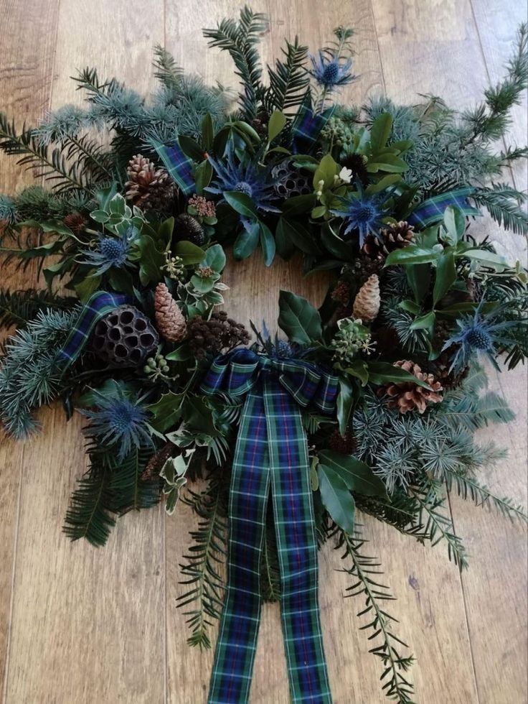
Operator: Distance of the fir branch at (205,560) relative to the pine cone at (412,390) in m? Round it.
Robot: About 0.27 m
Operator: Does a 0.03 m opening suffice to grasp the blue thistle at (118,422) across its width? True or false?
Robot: False
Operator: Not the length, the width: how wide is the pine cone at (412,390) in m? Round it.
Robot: About 0.05 m
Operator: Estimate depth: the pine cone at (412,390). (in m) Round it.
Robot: About 0.87 m
